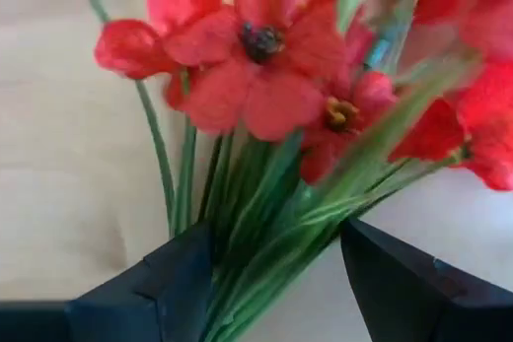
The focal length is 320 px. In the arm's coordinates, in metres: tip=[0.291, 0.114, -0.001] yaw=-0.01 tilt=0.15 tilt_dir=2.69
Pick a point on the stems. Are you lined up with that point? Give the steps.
Stems: at (268, 257)
Going straight down, the gripper lands at: (283, 228)
Offset right in the image ≈ -0.003 m
Offset up in the image ≈ -0.005 m
Image right, in the arm's axes = (cos(yaw), sin(yaw)) = (cos(-0.01), sin(-0.01)) = (1.000, -0.010)
Image up, in the arm's axes = (-sin(yaw), cos(yaw)) = (0.010, 1.000)
Move = offset right × image right + offset up × image up = -0.003 × (1.000, -0.010) + (-0.005) × (0.010, 1.000) = (-0.003, -0.005) m
Goal = tip + move = (0.291, 0.114) + (-0.003, -0.005) = (0.288, 0.109) m
Length of the move = √((-0.003)² + (-0.005)²) = 0.006 m
Lined up (within 0.02 m)? 0.006 < 0.02, so yes
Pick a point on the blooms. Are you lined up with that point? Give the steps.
Blooms: at (278, 101)
Going straight down, the gripper lands at: (283, 228)
Offset right in the image ≈ -0.001 m
Offset up in the image ≈ 0.044 m
Image right, in the arm's axes = (cos(yaw), sin(yaw)) = (cos(-0.01), sin(-0.01)) = (1.000, -0.010)
Image up, in the arm's axes = (-sin(yaw), cos(yaw)) = (0.010, 1.000)
Move = offset right × image right + offset up × image up = -0.001 × (1.000, -0.010) + 0.044 × (0.010, 1.000) = (-0.001, 0.044) m
Goal = tip + move = (0.291, 0.114) + (-0.001, 0.044) = (0.290, 0.158) m
Length of the move = √((-0.001)² + 0.044²) = 0.044 m
Lined up (within 0.02 m)? 0.044 ≥ 0.02, so no
